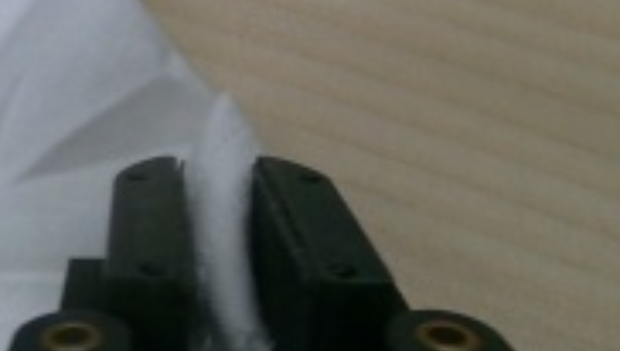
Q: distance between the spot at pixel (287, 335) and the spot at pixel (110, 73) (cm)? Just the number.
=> 6.8
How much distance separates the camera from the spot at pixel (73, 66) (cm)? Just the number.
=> 12.9
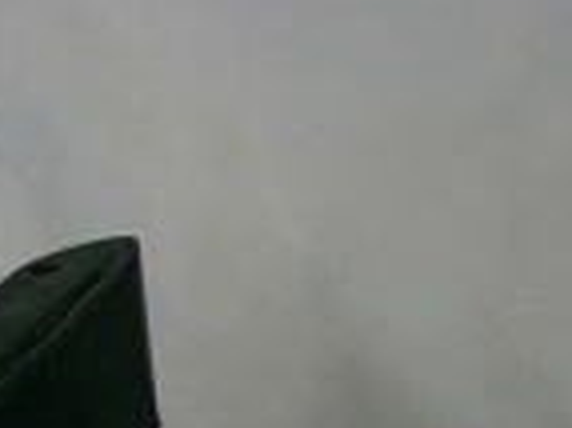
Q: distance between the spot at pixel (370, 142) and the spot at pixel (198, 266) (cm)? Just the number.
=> 4.1
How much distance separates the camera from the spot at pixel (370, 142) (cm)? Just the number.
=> 17.3
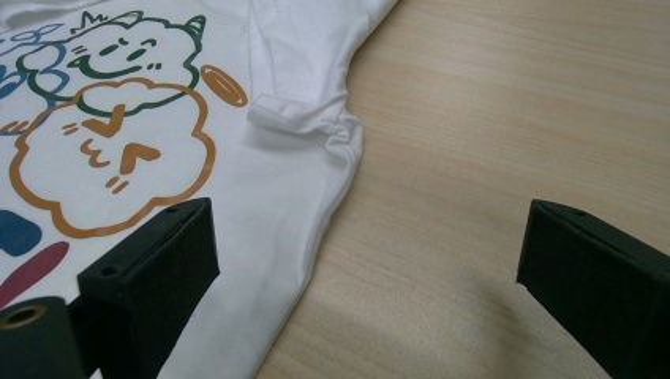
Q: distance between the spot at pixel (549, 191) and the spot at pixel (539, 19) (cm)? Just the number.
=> 12.6
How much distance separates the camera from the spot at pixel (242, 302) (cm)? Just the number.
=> 11.2
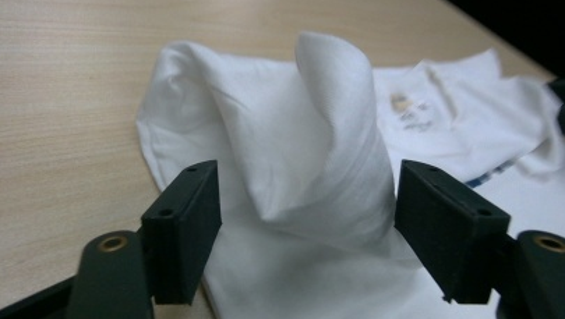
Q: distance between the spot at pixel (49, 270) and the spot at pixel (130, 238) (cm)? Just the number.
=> 4.6
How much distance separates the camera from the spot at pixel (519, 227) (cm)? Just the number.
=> 17.5
